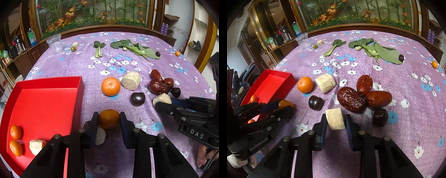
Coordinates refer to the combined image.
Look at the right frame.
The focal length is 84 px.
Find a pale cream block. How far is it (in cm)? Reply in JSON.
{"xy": [335, 118], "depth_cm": 10.7}
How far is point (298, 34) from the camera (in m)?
1.066
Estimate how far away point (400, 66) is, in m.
0.170
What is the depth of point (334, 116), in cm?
10.8
